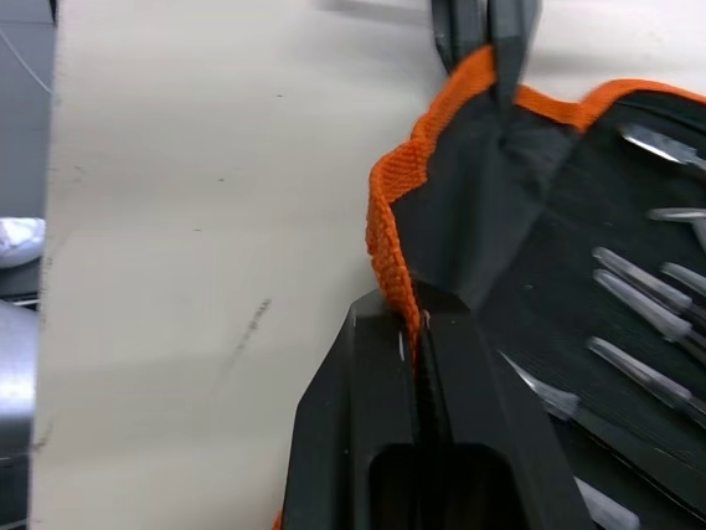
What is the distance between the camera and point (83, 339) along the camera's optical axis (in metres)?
0.101

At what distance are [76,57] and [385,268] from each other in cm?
13.1

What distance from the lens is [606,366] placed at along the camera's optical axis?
0.412 feet

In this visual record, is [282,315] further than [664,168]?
No

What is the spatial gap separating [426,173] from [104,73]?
0.354ft

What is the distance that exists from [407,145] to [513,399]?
81mm

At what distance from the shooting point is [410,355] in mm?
71

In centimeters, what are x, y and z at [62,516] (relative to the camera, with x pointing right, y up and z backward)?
(-4.9, -4.3, -8.1)

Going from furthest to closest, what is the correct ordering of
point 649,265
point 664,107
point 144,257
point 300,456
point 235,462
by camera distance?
point 664,107
point 649,265
point 144,257
point 235,462
point 300,456

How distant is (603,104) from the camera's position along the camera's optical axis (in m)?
0.181

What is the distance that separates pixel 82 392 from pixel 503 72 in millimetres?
147

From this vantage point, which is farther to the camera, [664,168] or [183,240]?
[664,168]

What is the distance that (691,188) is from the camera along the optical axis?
0.556 ft

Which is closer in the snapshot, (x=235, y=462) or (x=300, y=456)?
(x=300, y=456)

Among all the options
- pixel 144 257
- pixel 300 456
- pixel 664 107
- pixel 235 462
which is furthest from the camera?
pixel 664 107

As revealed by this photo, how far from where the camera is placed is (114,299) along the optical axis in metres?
0.107

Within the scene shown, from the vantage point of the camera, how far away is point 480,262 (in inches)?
5.11

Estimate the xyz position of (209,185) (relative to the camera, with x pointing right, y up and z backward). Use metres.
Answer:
(-0.039, 0.022, -0.132)

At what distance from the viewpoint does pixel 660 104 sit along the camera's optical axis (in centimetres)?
18.7

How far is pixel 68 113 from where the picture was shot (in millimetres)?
140

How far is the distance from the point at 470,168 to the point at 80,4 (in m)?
0.153

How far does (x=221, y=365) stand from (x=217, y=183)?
5.5 cm

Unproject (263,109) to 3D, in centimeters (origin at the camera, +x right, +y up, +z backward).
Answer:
(-2.9, 4.9, -15.5)
